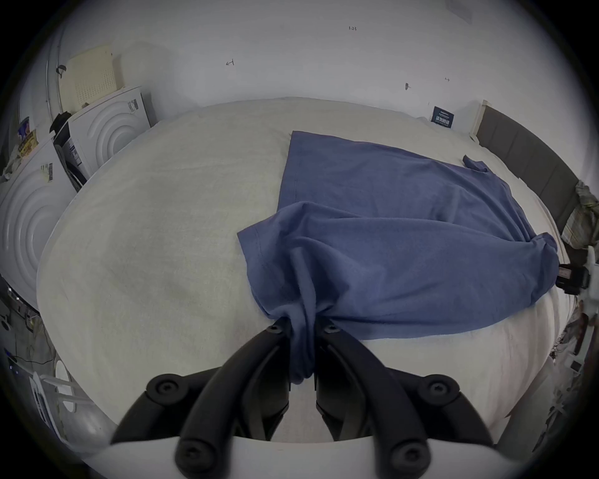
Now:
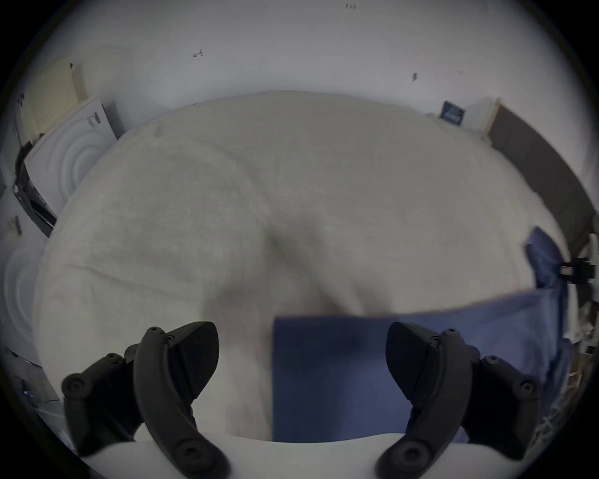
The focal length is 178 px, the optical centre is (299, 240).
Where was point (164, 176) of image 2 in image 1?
[220, 130]
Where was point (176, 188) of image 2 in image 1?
[231, 133]
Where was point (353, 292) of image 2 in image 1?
[337, 161]
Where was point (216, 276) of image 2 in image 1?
[263, 155]
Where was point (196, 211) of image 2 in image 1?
[248, 139]
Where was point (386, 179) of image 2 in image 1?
[363, 135]
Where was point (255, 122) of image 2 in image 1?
[280, 111]
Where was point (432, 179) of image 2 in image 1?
[399, 140]
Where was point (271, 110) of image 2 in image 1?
[290, 107]
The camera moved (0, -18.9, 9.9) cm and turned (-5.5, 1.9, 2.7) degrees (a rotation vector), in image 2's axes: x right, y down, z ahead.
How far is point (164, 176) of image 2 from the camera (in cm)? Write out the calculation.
Same point in image 1: (220, 130)
Lens distortion: too large to triangulate
Depth ≈ 22.4 cm
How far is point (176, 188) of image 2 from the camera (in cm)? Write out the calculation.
Same point in image 1: (231, 133)
Lens distortion: too large to triangulate
Depth ≈ 20.6 cm
